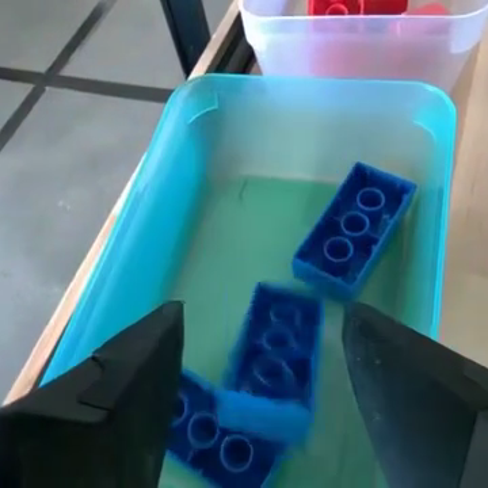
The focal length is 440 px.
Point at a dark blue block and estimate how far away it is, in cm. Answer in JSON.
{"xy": [265, 397], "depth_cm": 16.9}
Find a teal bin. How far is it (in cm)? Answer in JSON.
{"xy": [262, 137], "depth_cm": 24.3}
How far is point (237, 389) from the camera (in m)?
0.17
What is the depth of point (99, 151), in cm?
154.8
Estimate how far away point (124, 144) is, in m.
1.54
